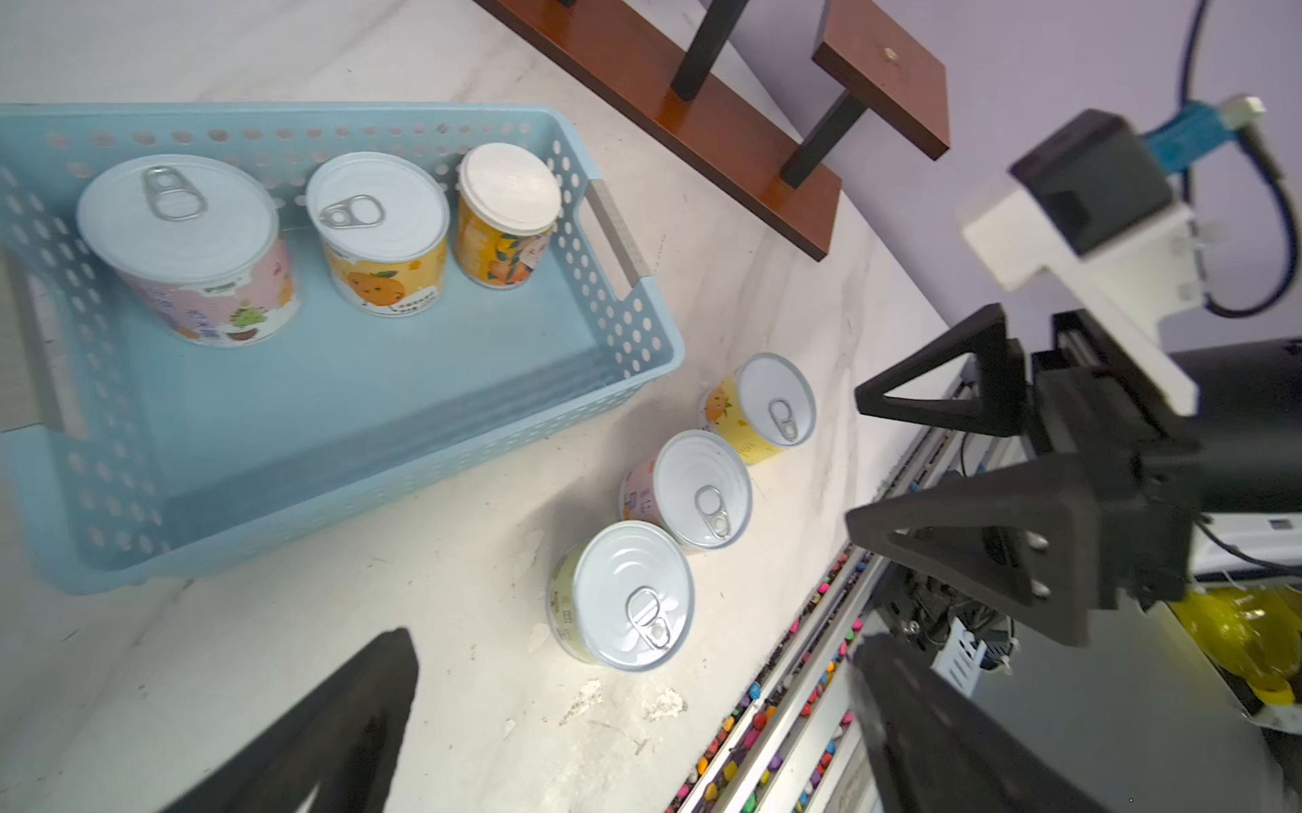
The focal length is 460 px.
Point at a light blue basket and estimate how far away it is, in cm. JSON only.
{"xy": [192, 452], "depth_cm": 24.7}
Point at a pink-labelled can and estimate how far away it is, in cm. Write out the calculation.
Location: (684, 489)
Edge pixels: (669, 532), (720, 438)
Size in the image = √((720 − 669)² + (532 − 438)²) = 107 px
Real size ≈ 7.4 cm
Depth = focal length × real size ÷ size in the image = 460 × 7.4 ÷ 107 = 31.8 cm
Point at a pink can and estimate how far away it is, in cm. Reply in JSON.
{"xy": [178, 221], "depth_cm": 23.0}
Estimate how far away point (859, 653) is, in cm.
9.6
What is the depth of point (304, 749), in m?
0.062
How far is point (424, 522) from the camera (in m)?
0.283
